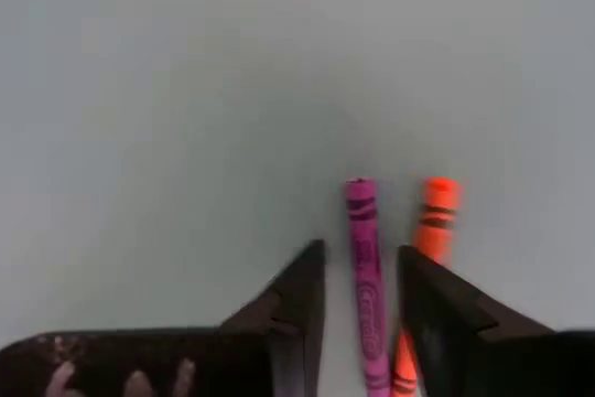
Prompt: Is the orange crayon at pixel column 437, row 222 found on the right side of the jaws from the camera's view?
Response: yep

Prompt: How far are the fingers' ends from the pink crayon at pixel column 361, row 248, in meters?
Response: 0.012 m

